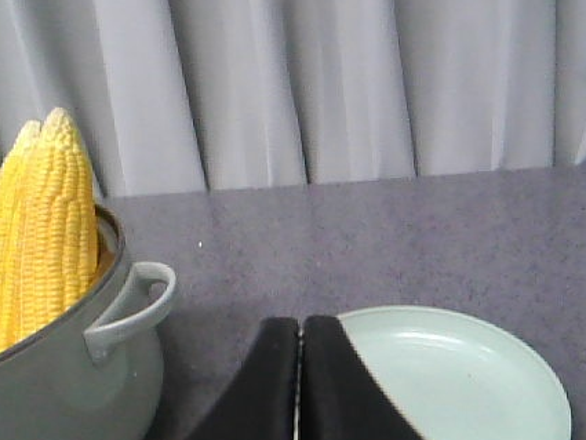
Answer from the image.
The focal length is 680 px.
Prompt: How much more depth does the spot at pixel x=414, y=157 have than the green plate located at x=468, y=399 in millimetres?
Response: 353

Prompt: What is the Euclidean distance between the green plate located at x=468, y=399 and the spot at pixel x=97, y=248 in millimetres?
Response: 257

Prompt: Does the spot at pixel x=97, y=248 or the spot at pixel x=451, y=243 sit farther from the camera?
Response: spot at pixel x=451, y=243

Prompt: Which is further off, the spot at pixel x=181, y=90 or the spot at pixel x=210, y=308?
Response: spot at pixel x=181, y=90

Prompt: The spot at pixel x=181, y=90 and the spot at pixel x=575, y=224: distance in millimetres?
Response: 440

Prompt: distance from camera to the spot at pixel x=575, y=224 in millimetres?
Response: 658

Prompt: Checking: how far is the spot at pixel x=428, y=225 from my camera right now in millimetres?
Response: 693

